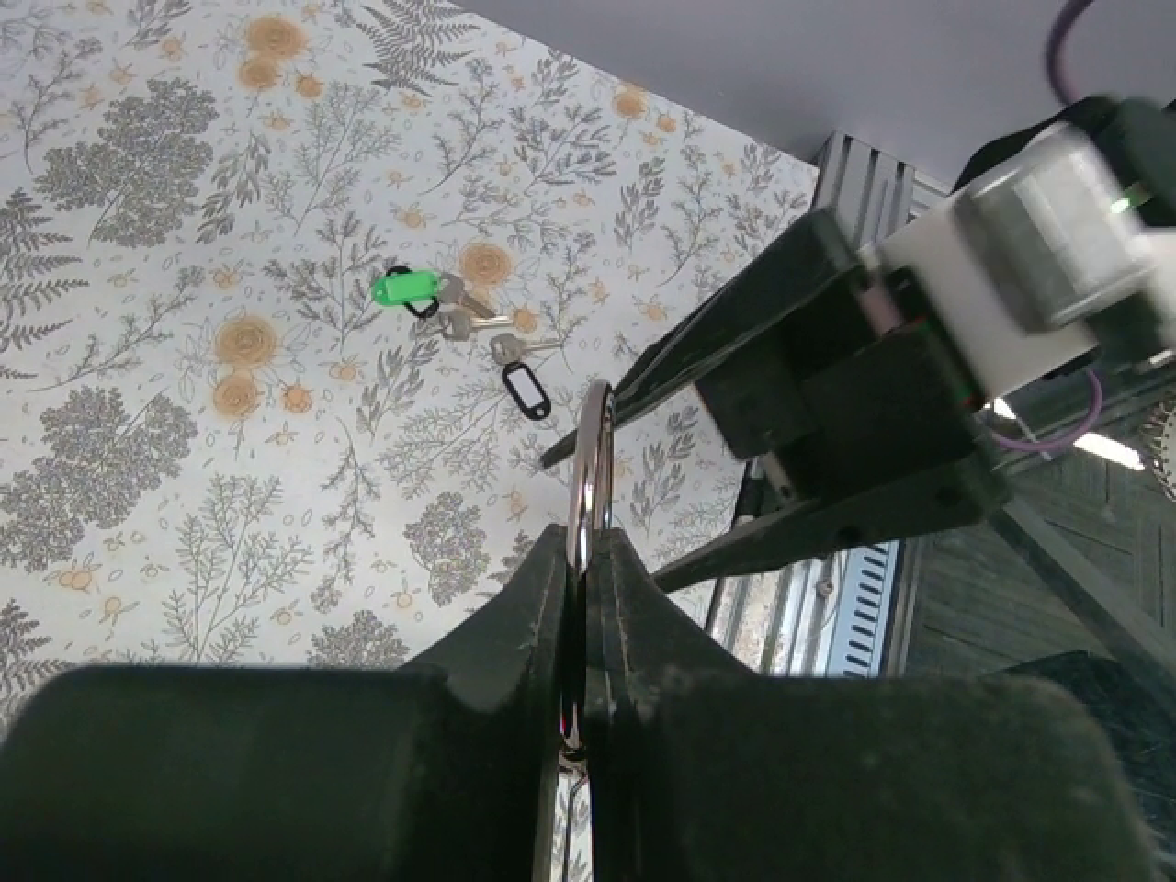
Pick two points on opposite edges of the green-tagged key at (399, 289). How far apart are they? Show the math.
Real size ≈ 5.1 cm
Opposite edges: (371, 294), (440, 282)
Apparent size = √((440 - 371)² + (294 - 282)²) = 70 px
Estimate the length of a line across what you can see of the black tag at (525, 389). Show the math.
Real size ≈ 4.6 cm
Opposite edges: (510, 366), (544, 418)
Apparent size = √((544 - 510)² + (418 - 366)²) = 62 px
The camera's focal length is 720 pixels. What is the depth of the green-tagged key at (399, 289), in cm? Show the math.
Distance = focal length · real size / apparent size = 720 · 5.1 / 70 = 52.5 cm
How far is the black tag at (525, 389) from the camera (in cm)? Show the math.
Distance = focal length · real size / apparent size = 720 · 4.6 / 62 = 53.4 cm
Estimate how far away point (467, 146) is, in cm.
58.8
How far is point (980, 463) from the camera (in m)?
0.207
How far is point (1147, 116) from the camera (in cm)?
21.3
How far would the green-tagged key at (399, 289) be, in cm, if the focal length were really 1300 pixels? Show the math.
Distance = focal length · real size / apparent size = 1300 · 5.1 / 70 = 94.7 cm
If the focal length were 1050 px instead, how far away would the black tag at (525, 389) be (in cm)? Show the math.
Distance = focal length · real size / apparent size = 1050 · 4.6 / 62 = 77.9 cm
